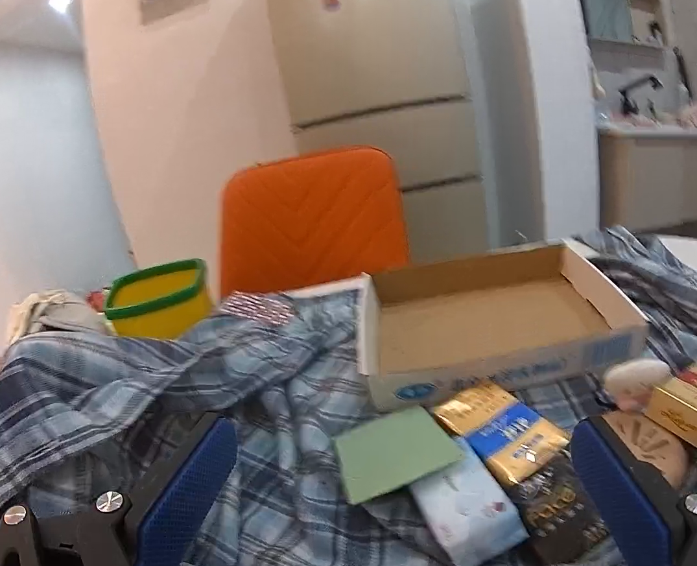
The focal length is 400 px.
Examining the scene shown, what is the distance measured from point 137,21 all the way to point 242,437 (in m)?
1.801

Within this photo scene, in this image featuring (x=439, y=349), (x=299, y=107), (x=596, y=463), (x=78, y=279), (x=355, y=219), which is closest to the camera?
(x=596, y=463)

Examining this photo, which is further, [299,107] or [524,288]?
[299,107]

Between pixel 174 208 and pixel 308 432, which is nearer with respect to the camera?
pixel 308 432

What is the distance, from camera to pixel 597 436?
0.273 feet

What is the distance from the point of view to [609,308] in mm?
319

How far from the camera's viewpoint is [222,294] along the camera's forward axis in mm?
734

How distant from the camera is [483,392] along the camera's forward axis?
0.268 m

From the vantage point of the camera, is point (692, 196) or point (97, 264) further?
point (97, 264)

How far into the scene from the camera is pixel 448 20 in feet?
3.059

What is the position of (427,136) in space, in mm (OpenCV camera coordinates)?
(215, -419, 1065)

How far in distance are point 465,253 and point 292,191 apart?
2.386 ft

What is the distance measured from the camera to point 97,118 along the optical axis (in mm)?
1424

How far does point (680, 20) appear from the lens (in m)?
1.168

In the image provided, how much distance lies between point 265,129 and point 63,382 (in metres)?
1.489

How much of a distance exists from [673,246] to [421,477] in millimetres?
518

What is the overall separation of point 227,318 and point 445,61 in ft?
3.085

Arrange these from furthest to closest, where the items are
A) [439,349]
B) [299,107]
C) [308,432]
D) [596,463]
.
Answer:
[299,107]
[439,349]
[308,432]
[596,463]

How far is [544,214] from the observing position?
4.078ft

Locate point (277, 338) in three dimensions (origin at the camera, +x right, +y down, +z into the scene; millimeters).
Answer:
(-79, 60, 431)

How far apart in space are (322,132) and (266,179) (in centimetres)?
46.8

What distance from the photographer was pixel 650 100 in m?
1.401

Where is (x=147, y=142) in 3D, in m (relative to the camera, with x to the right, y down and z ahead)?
(-0.881, -0.602, 1.492)
